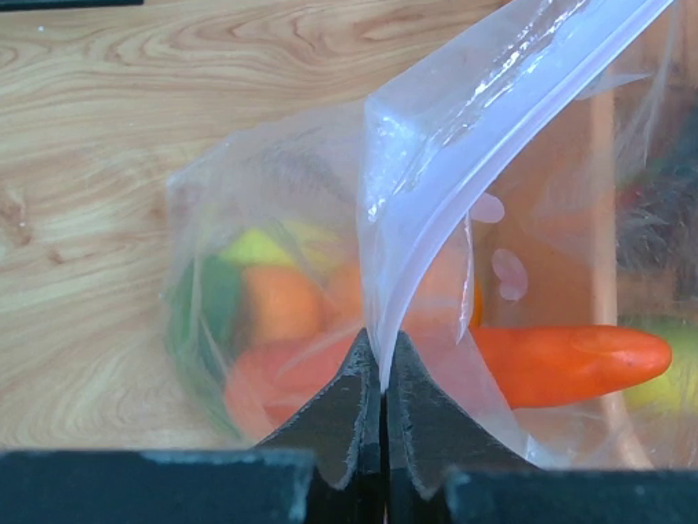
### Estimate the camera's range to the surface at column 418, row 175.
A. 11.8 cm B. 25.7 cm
A.

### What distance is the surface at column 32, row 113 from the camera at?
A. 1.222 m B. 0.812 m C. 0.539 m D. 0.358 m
D.

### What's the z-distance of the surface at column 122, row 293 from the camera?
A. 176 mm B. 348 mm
B.

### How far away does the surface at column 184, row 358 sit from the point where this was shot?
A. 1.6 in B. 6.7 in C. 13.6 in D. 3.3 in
C.

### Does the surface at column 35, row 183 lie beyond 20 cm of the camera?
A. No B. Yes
B.

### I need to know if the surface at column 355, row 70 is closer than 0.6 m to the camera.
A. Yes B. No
A.

